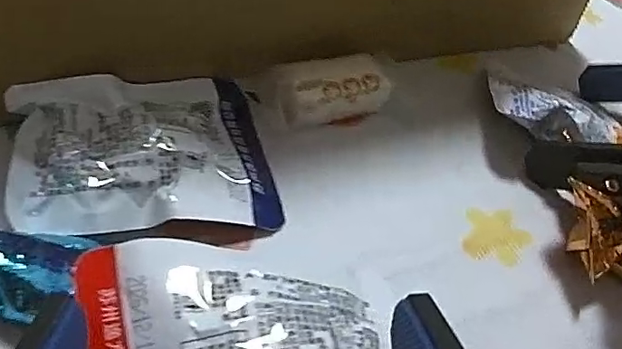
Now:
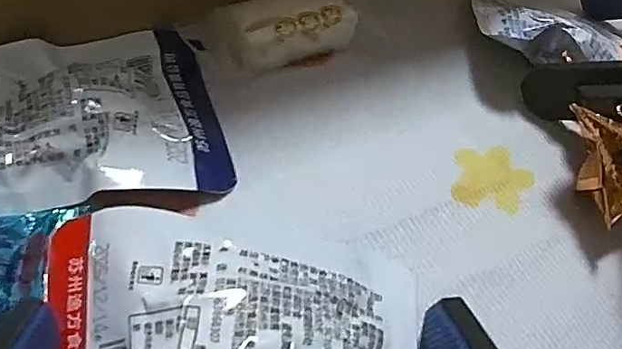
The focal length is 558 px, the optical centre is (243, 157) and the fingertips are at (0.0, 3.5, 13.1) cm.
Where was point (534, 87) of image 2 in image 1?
[536, 160]
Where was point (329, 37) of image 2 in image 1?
[366, 101]
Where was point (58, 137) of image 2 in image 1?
[135, 168]
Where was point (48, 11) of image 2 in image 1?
[119, 50]
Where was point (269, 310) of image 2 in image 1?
[303, 327]
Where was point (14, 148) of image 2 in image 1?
[95, 173]
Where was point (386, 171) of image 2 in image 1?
[409, 223]
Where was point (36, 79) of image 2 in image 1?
[115, 112]
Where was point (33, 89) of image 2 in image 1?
[113, 121]
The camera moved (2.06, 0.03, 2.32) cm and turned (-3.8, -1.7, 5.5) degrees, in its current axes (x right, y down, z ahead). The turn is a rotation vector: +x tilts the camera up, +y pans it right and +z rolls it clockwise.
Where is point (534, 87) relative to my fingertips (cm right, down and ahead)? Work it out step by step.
Same point in image 1: (536, 160)
Lens distortion: too large to triangulate
Depth by eye: about 15.7 cm
Right of the camera: about 9.1 cm
Down from the camera: about -2.2 cm
Offset = (right, down, depth) - fingertips = (9.1, -2.2, 15.7) - (0.0, 3.5, 13.1) = (9.1, -5.7, 2.6) cm
Between the fingers? no
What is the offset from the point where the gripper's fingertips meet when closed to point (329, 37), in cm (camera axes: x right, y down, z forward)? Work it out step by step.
Same point in image 1: (366, 101)
Lens distortion: small
Corrected for the turn = (366, 101) rotated by (3.8, 1.7, -5.5) degrees = (377, 50)
Shift in x = 377 - 329 = 48 px
Pixels from centre = 377 - 243 = 134 px
Depth = (focal length * move right - pixels from centre * move ahead) / shift = (558 * 2.06 - 134 * 2.32) / 48 = (1149.48 - 310.88) / 48 = 838.6 / 48 = 17.5 cm
Right of the camera = (x - centre x) * depth / focal length = (329 - 243) * 17.5 / 558 = 2.7 cm
Down from the camera = (y - centre y) * depth / focal length = (37 - 157) * 17.5 / 558 = -3.8 cm
Offset = (right, down, depth) - fingertips = (2.7, -3.8, 17.5) - (0.0, 3.5, 13.1) = (2.7, -7.3, 4.4) cm
Between the fingers? no
